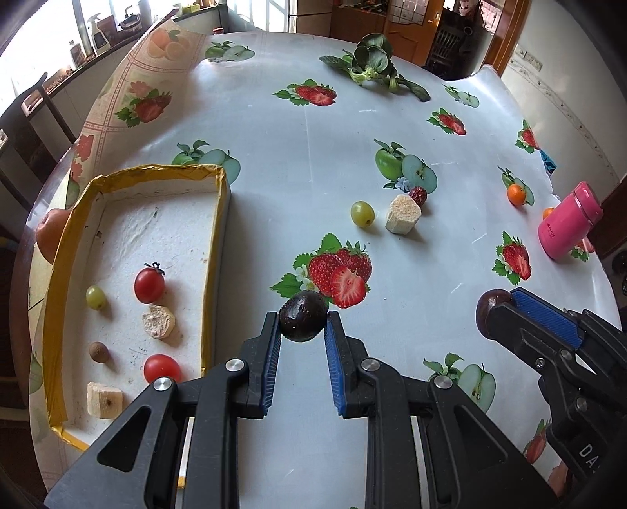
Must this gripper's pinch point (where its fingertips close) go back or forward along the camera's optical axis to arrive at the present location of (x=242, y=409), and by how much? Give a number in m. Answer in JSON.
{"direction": "back", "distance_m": 0.064}

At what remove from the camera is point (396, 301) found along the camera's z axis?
0.212m

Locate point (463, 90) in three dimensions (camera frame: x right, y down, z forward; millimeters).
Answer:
(396, -407, 383)

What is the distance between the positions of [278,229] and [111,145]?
29.7 cm

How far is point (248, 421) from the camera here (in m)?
0.162

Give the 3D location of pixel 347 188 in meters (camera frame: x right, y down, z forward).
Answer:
(0.052, -0.077, 0.261)

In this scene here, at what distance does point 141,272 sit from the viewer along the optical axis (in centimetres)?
18.2

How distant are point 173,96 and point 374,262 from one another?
377mm

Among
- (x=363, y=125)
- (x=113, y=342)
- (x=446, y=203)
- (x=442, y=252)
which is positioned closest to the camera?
(x=113, y=342)

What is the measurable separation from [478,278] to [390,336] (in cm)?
13.3

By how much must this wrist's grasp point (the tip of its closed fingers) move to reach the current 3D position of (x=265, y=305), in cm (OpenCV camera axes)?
(-3.1, 0.8, 7.6)

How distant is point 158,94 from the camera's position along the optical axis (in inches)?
10.71

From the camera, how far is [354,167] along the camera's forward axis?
0.886ft

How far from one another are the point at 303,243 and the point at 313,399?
0.470 feet

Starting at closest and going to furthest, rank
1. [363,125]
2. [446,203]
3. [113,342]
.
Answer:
[113,342] → [446,203] → [363,125]

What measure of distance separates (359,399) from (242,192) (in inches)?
9.22

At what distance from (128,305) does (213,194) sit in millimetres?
151

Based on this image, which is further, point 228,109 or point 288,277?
point 228,109

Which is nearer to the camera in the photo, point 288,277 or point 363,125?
point 288,277

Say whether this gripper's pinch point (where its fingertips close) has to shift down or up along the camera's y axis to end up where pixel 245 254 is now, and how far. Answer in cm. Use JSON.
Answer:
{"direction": "up", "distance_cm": 3.7}

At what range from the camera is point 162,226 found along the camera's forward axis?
23.1 centimetres

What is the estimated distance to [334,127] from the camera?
28.2cm

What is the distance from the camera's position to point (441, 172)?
0.284 m

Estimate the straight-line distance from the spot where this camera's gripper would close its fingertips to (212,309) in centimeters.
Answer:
8.8

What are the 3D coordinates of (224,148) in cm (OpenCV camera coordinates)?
(-9.4, -13.2, 26.4)

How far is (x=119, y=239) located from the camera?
22.0 cm
